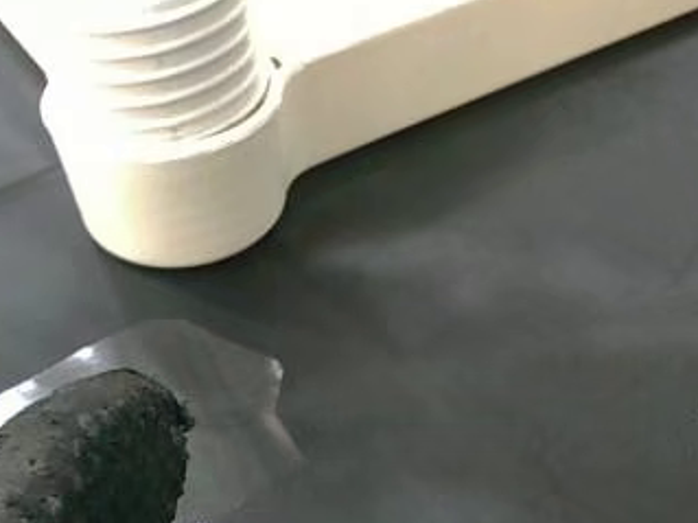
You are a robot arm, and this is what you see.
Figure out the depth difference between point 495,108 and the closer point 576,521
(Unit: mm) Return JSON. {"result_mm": 103}
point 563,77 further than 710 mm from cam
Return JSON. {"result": false}
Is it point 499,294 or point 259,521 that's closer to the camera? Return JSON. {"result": "point 259,521"}
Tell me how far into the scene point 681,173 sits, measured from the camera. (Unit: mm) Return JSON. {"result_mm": 259}
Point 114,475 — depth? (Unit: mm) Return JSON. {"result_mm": 79}
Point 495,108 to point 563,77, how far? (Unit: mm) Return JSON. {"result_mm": 30}
